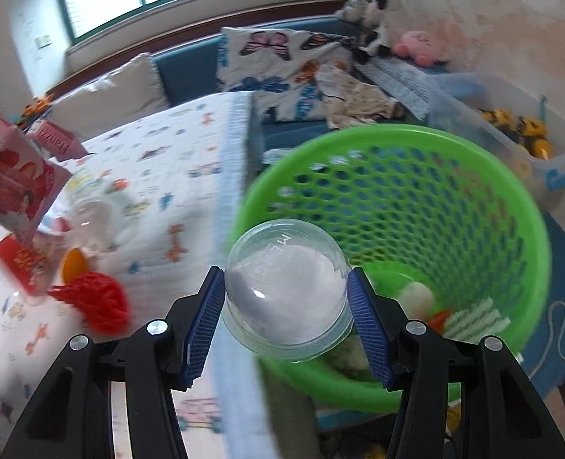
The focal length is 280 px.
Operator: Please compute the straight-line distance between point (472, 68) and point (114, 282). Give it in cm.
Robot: 109.8 cm
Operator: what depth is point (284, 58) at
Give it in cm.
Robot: 99.2 cm
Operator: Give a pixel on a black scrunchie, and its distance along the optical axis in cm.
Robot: Not in frame
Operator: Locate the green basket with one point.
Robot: (523, 209)
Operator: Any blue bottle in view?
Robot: No
